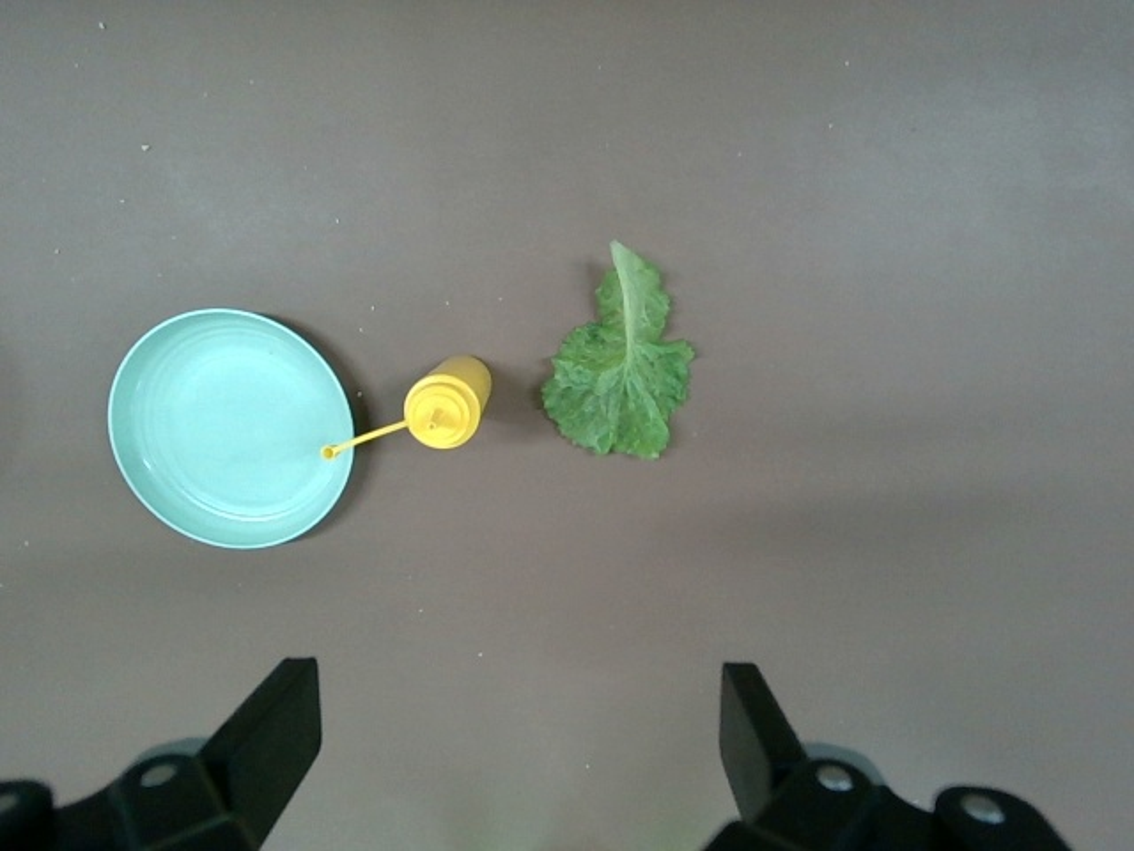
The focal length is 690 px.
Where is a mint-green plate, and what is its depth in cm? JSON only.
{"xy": [225, 408], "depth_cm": 56.7}
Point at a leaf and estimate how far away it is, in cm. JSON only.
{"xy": [615, 385], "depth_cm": 54.9}
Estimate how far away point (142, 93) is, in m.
0.521
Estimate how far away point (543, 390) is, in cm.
56.3
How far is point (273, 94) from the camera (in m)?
0.521
